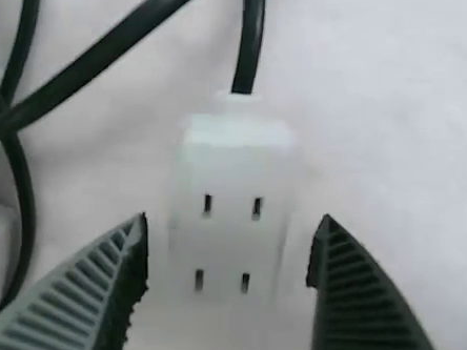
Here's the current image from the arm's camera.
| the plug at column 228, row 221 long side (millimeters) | 51 |
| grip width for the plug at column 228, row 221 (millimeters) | 25 |
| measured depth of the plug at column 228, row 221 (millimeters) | 109 |
